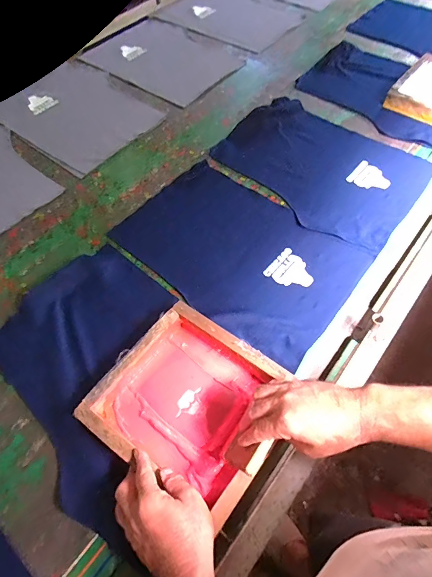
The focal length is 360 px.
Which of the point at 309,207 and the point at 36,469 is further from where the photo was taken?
the point at 309,207

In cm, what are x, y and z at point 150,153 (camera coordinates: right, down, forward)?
(-16.7, -34.3, 91.2)

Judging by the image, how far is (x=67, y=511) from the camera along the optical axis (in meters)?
0.506

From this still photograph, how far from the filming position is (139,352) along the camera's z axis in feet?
1.912

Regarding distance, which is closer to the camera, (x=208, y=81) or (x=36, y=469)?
(x=36, y=469)

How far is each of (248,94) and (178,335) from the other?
0.784 metres

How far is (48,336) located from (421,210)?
2.702 ft

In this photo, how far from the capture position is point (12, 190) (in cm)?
85.1

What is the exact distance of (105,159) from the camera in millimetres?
909

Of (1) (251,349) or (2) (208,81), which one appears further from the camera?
(2) (208,81)

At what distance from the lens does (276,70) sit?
1.111m

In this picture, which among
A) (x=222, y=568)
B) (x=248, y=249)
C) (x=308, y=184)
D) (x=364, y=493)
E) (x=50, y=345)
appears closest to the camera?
(x=222, y=568)

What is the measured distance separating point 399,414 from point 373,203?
55.2 centimetres

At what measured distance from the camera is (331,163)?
876 millimetres

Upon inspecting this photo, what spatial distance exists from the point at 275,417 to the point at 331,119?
2.802ft

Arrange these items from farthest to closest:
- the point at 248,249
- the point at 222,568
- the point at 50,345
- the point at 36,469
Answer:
the point at 248,249 > the point at 50,345 > the point at 36,469 > the point at 222,568

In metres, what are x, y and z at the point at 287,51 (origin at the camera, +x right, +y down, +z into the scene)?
(0.235, -0.773, 1.173)

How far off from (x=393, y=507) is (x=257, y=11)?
173.2 cm

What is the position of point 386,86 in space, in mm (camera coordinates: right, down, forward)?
(499, -588, 1048)

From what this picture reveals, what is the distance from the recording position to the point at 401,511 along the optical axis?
45.79 inches

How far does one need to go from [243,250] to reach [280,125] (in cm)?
40.5

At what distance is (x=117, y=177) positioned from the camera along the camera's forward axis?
871 mm

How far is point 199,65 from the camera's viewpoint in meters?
1.110
